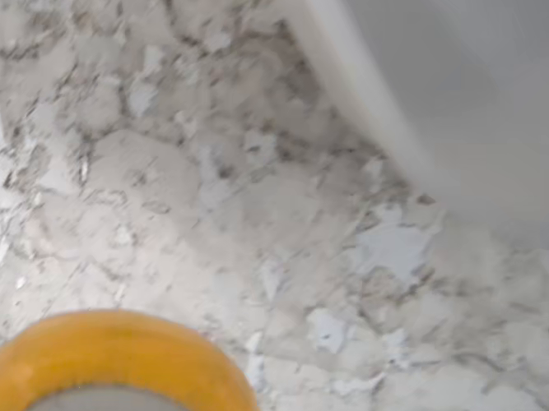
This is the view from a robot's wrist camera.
Along the camera's viewing axis, the spot at (6,387) is 0.074 m out.
Of the translucent orange tape roll @ (104,353) and the shallow white plastic storage box @ (498,53), the one sitting further away is the shallow white plastic storage box.
The camera sees the spot at (281,308) at a depth of 0.205 m.
The translucent orange tape roll @ (104,353) and the spot at (273,164) are 0.123 m apart.
